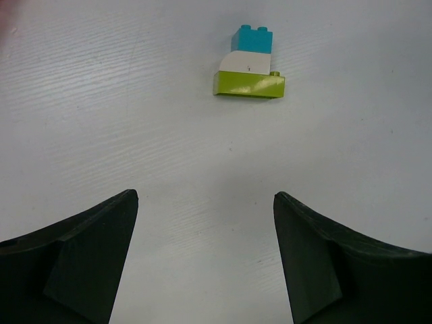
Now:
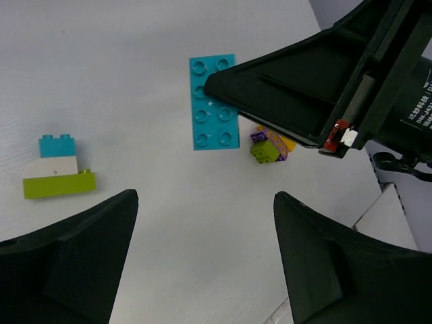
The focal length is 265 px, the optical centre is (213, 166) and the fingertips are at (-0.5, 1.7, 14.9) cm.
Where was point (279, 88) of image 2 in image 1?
out of view
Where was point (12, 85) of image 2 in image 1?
out of view
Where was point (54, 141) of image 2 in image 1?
[251, 33]
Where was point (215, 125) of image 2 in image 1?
out of view
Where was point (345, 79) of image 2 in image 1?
out of view
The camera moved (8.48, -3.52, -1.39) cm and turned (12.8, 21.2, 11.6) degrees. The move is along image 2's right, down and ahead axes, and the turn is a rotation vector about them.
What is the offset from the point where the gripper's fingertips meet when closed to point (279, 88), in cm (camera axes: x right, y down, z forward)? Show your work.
In image 1: out of view, so can't triangulate
Depth: about 15.8 cm
Right of the camera = (x - centre x) * depth / focal length = (279 - 213) * 15.8 / 265 = 3.9 cm
Down from the camera = (y - centre y) * depth / focal length = (88 - 166) * 15.8 / 265 = -4.7 cm
Offset = (right, down, depth) - fingertips = (3.9, -4.7, 15.8) - (-0.5, 1.7, 14.9) = (4.4, -6.4, 0.9) cm
Would closing now pinch that exact spot? no
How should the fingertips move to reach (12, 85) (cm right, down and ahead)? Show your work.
In image 1: out of view, so can't triangulate
Depth: about 27.4 cm
Right of the camera: about -21.1 cm
Down from the camera: about -8.5 cm
Offset = (right, down, depth) - fingertips = (-21.1, -8.5, 27.4) - (-0.5, 1.7, 14.9) = (-20.6, -10.2, 12.5) cm
Would closing now pinch that exact spot? no
